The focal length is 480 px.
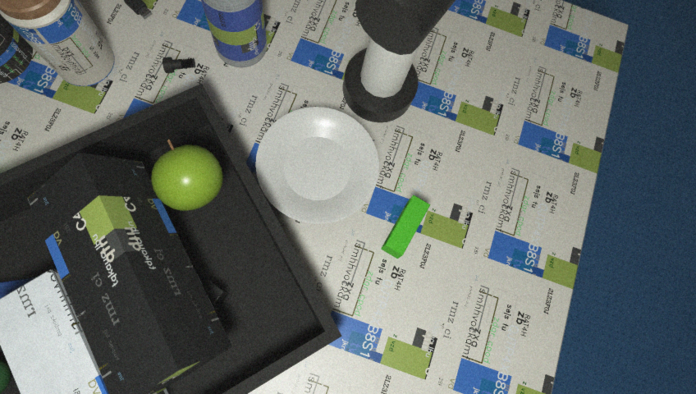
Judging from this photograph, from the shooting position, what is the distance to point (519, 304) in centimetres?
55.8

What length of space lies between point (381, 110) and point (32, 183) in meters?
0.381

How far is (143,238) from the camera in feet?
1.370

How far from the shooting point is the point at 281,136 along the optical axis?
56.7cm

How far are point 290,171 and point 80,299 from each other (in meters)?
0.255

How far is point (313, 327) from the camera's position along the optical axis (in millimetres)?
526

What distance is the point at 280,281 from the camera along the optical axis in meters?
0.534

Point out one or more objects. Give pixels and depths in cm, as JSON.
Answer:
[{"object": "bolt", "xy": [176, 64], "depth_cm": 57.6}, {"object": "block", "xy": [405, 226], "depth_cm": 53.5}, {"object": "box", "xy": [126, 274], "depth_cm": 38.8}, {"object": "plug", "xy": [139, 7], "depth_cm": 59.5}]

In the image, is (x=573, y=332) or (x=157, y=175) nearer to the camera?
(x=157, y=175)

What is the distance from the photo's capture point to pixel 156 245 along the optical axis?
42.7cm

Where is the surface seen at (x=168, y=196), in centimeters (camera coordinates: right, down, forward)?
(-16.8, 0.0, 44.6)

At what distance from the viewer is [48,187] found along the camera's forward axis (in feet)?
1.390

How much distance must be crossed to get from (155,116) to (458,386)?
43.7 cm

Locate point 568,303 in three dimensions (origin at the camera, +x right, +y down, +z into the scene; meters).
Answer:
(0.261, 0.126, 0.565)

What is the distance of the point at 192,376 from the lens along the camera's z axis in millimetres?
501

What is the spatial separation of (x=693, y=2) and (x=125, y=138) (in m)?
1.791

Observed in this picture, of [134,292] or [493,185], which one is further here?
[493,185]
